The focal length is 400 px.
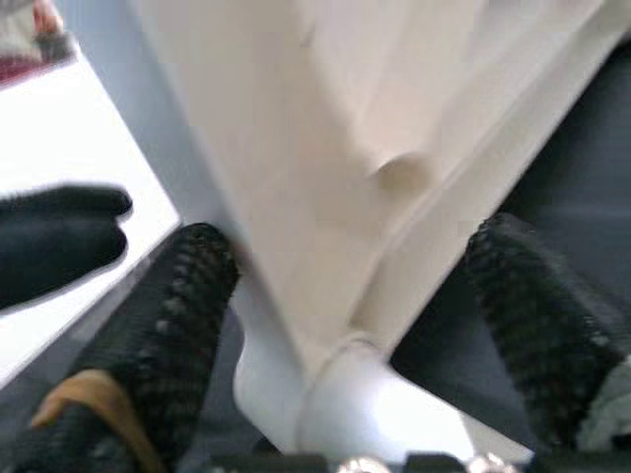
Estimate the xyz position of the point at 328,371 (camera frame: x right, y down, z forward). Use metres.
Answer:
(0.003, 0.039, 0.111)

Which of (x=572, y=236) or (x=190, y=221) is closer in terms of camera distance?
(x=190, y=221)

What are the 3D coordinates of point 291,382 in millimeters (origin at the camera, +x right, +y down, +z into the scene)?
(-7, 43, 113)

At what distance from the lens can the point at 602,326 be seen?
5.8 cm

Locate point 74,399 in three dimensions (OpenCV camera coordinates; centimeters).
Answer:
(-3.7, 2.6, 6.0)

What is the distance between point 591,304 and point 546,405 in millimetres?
19

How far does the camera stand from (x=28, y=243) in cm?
17.4

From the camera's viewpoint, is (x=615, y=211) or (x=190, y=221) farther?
(x=615, y=211)

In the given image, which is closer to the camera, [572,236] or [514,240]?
[514,240]

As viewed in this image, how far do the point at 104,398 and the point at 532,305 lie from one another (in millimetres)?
73

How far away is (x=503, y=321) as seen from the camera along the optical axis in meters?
0.08

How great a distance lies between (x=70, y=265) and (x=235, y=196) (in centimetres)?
13.9

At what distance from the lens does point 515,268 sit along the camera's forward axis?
0.08m

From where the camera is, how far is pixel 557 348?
0.210 ft

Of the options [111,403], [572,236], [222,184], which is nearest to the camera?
[111,403]

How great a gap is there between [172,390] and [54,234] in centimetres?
14.6

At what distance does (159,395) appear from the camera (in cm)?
6.7

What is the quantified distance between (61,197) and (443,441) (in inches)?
7.75

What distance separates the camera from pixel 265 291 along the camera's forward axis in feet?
0.32

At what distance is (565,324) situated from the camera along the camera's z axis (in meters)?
0.06

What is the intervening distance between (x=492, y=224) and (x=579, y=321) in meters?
0.04

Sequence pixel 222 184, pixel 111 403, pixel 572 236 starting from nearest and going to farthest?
1. pixel 111 403
2. pixel 222 184
3. pixel 572 236

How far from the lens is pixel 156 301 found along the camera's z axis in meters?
0.07
